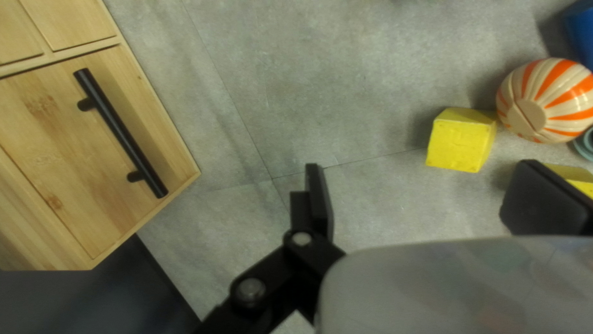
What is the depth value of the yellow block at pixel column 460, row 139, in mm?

Maybe 241 millimetres.

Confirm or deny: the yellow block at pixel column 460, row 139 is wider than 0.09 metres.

Nope

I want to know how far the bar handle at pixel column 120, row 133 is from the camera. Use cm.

It's roughly 28.7 centimetres from the lens.

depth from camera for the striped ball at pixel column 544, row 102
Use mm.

It's about 194 millimetres away.

